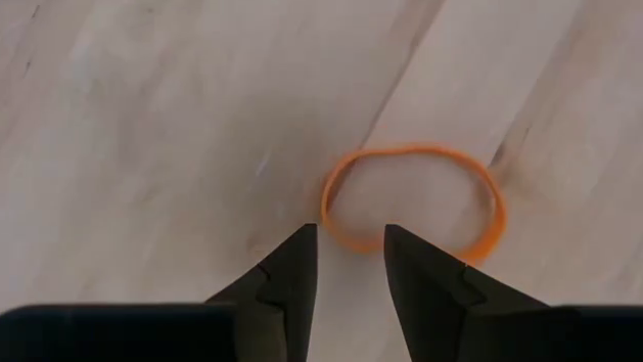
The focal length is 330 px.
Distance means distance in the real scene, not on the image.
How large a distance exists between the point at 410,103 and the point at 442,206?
0.128ft

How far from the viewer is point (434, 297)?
2.68 inches

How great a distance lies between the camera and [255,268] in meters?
0.074

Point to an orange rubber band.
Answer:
[412, 150]

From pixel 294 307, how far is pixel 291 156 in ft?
0.181

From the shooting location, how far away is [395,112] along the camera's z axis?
4.49 inches

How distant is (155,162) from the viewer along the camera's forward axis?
0.105m

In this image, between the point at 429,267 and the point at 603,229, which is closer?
the point at 429,267

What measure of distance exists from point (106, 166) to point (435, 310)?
10.2 cm

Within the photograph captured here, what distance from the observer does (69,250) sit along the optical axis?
10.4 cm

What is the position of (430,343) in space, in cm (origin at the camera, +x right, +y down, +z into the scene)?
(2.4, 3.5, 7.1)

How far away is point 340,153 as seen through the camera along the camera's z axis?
11.3 centimetres

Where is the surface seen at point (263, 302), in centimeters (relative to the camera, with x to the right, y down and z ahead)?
(-1.0, 2.2, 5.9)

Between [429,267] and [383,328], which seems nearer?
[429,267]

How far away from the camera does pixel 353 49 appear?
0.359 ft

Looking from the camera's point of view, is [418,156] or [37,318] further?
[418,156]

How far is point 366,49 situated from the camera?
0.110 meters

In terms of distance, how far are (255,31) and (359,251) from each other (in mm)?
81
